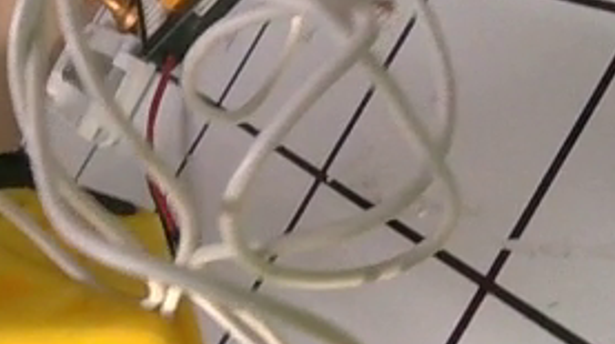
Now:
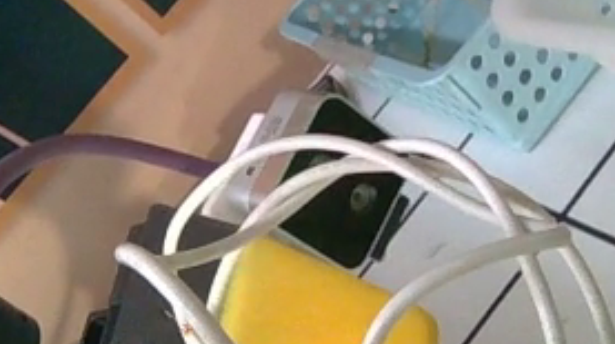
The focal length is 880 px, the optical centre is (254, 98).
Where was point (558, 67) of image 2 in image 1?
out of view
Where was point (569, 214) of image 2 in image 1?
out of view
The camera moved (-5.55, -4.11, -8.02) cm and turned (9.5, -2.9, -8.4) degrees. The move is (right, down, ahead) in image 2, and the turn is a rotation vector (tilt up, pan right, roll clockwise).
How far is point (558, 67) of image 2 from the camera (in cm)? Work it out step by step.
Match in image 1: out of view, so can't triangulate
Depth by eye ≈ 47.7 cm
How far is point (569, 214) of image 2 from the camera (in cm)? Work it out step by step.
Match in image 1: out of view, so can't triangulate
Depth by eye ≈ 43.8 cm
